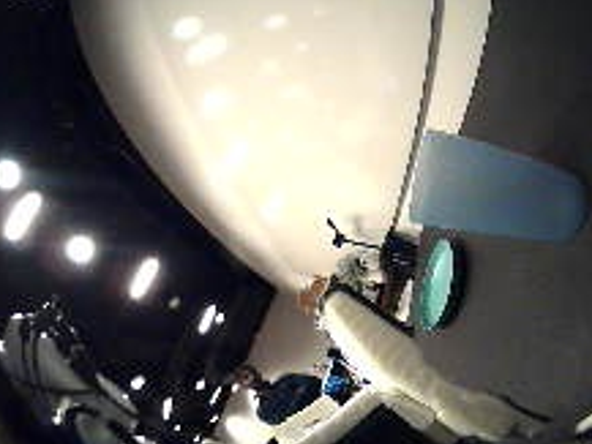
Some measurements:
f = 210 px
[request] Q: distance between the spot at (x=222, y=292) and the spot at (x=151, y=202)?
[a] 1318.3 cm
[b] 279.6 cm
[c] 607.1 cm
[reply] b
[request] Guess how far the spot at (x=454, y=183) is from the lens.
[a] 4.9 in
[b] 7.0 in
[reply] a
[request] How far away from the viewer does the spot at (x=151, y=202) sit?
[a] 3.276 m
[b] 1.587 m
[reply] a
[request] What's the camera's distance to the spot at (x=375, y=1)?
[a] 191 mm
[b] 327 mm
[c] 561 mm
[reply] b
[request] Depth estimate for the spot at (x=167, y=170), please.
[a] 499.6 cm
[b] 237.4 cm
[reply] b
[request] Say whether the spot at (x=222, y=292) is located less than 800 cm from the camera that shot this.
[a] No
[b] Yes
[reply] b
